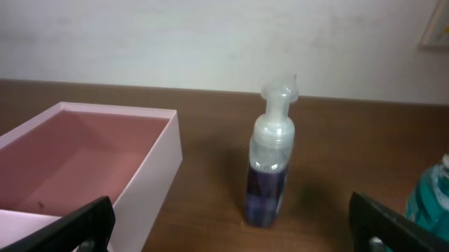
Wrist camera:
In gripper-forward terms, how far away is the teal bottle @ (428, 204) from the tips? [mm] 48 mm.
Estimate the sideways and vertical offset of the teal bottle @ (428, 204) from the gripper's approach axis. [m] Right 0.141 m; down 0.042 m.
